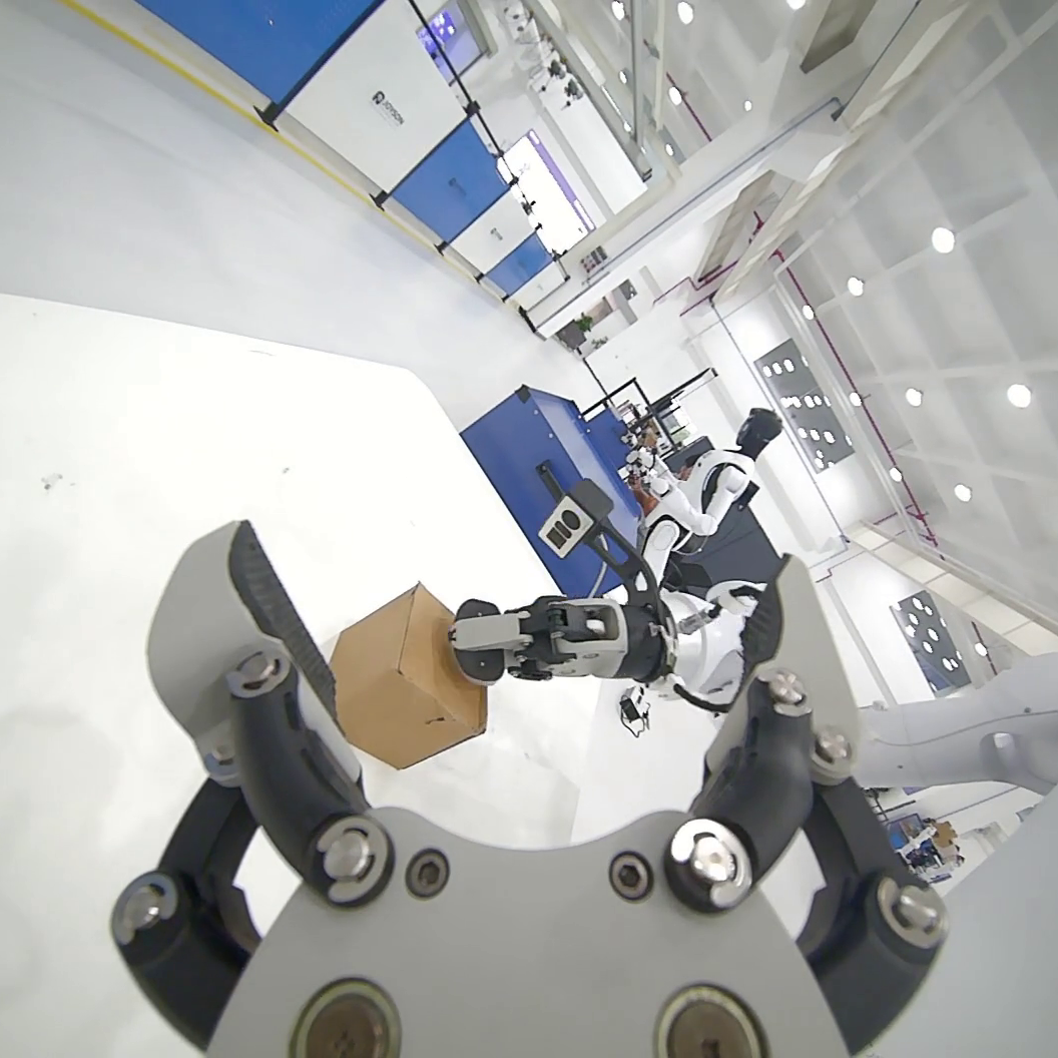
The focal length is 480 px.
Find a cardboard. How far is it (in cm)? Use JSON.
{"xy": [404, 699], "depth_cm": 29.7}
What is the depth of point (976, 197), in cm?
335.0
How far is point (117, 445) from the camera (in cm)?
29.0
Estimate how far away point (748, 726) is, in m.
0.078
